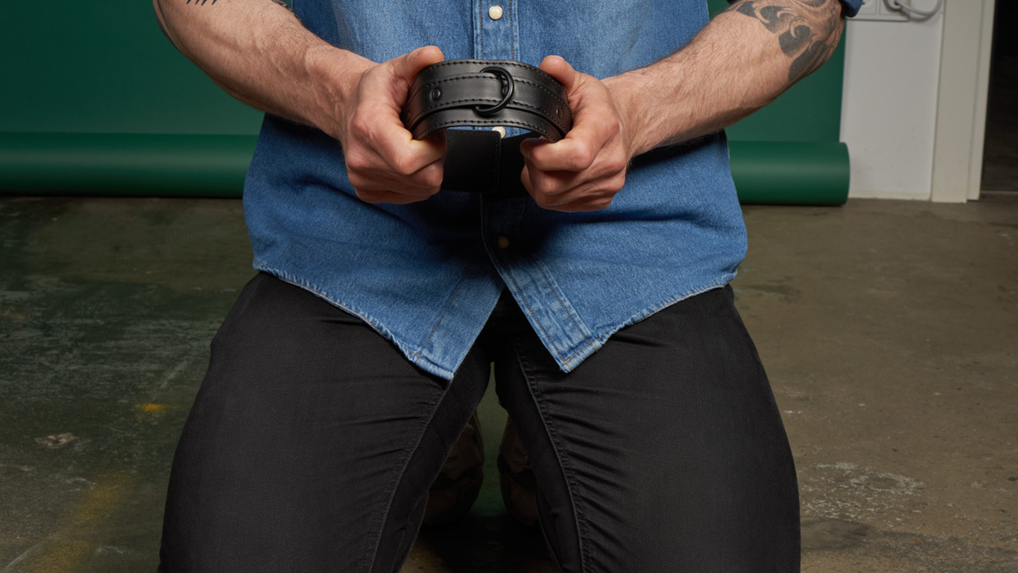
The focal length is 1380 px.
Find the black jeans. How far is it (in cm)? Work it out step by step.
Pixel: (393, 428)
Edges: (184, 442), (790, 453)
Apparent span = sqrt((790 - 184)^2 + (453 - 442)^2) = 606 px
Real span: about 52.0 cm
Depth = focal length * real span / apparent span = 1380 * 52.0 / 606 = 118.4 cm
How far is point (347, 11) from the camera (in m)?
1.226
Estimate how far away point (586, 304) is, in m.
1.218
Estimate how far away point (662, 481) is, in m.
1.157
